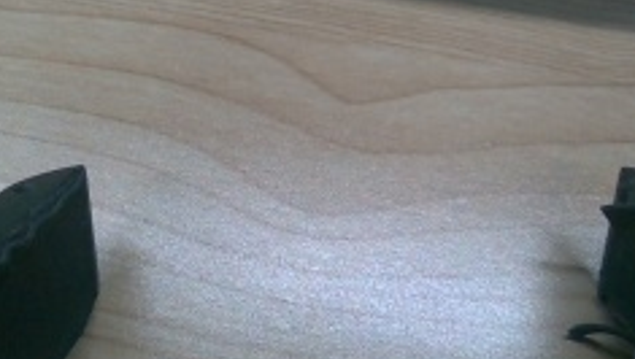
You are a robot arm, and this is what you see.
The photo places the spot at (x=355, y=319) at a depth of ten centimetres.
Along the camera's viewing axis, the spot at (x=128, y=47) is twelve centimetres out.
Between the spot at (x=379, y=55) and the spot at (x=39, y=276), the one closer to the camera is the spot at (x=39, y=276).
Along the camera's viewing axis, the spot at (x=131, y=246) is ten centimetres out.
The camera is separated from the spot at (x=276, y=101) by twelve centimetres.
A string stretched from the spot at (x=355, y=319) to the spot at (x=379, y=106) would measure four centimetres.
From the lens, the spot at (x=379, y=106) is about eleven centimetres away.
